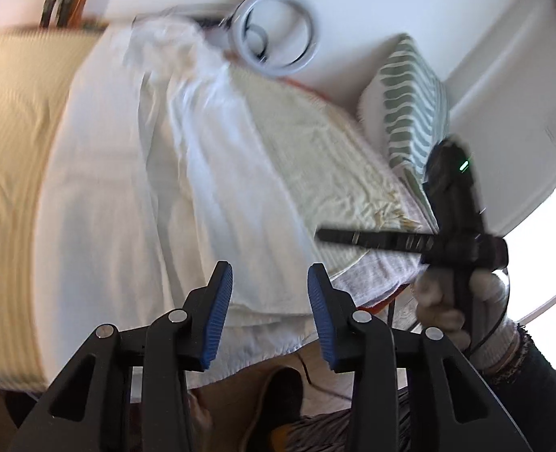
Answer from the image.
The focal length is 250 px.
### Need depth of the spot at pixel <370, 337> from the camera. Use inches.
In this image, the depth of the spot at pixel <370, 337> is roughly 2.7 inches.

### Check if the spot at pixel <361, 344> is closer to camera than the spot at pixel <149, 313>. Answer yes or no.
Yes

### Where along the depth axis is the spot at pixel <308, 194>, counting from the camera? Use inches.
The spot at pixel <308, 194> is at a depth of 13.6 inches.

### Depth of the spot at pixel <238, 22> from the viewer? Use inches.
The estimated depth of the spot at pixel <238, 22> from the camera is 16.9 inches.

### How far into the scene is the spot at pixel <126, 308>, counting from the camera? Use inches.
From the viewpoint of this photo, the spot at pixel <126, 308> is 5.6 inches away.

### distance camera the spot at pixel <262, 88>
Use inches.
Along the camera's viewing axis, the spot at pixel <262, 88> is 18.9 inches out.

